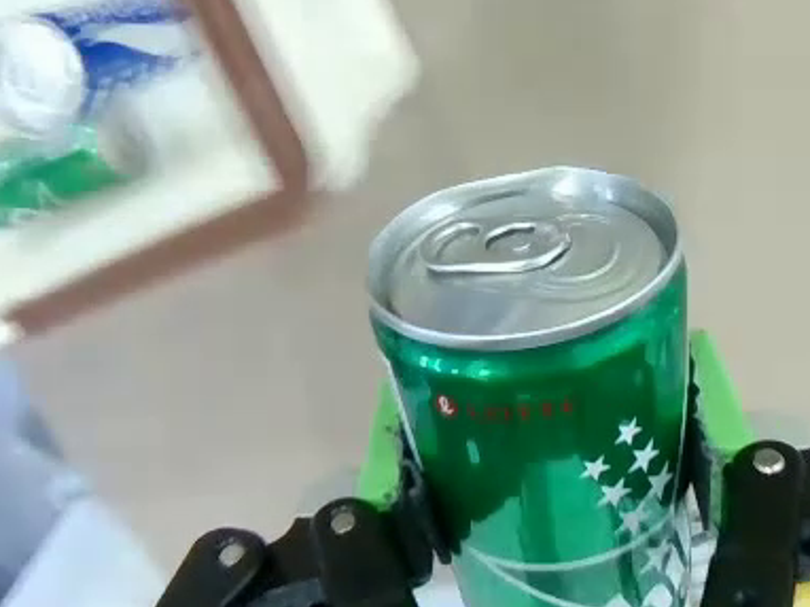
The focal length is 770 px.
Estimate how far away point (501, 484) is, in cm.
11.4
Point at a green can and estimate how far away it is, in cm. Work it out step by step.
Position in the image: (531, 291)
Edges: (410, 437), (686, 389)
Span in the image = sqrt((686 - 410)**2 + (437 - 389)**2) = 280 px
True span ~ 4.5 cm
Depth = focal length * true span / span in the image = 770 * 4.5 / 280 = 12.4 cm
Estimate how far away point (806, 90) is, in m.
0.400
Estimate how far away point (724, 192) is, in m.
0.420
